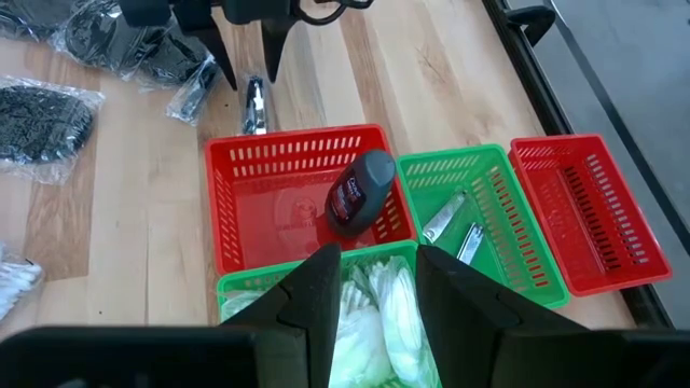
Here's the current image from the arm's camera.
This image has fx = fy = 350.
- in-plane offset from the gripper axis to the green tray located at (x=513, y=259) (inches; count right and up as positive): [5.9, -4.6]
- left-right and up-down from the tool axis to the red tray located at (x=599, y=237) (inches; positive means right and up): [10.2, -4.5]
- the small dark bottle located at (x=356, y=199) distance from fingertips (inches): 5.7
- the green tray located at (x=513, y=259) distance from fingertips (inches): 10.6
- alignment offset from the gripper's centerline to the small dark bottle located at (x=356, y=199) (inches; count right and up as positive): [-0.1, -1.4]
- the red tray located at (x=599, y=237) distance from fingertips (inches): 14.4
